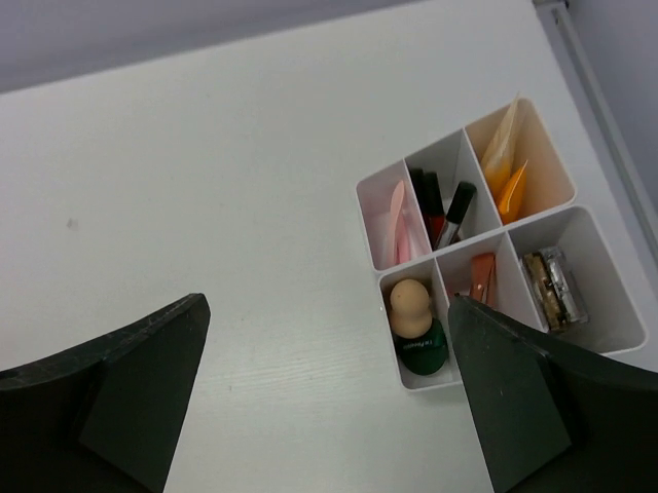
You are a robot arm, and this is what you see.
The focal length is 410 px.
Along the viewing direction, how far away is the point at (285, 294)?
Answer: 419mm, roughly.
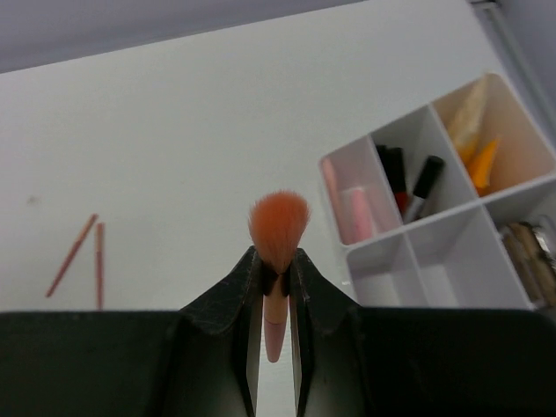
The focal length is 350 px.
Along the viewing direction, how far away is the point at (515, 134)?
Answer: 251mm, roughly.
